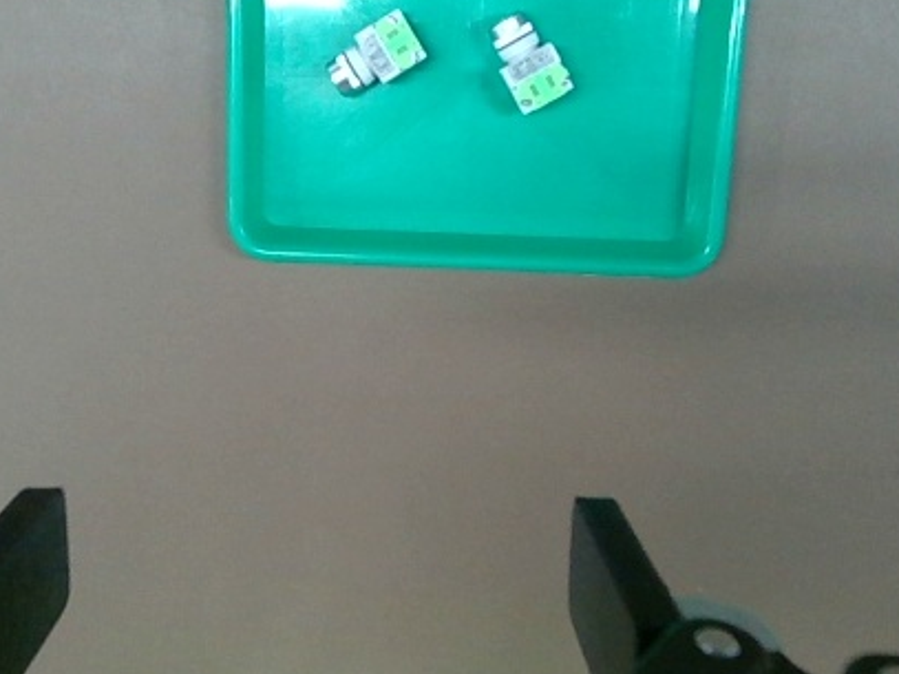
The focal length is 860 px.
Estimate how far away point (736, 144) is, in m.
0.586
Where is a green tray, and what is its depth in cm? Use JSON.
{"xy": [418, 171], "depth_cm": 60.2}
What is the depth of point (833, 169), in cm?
58.5
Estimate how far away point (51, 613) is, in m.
0.147
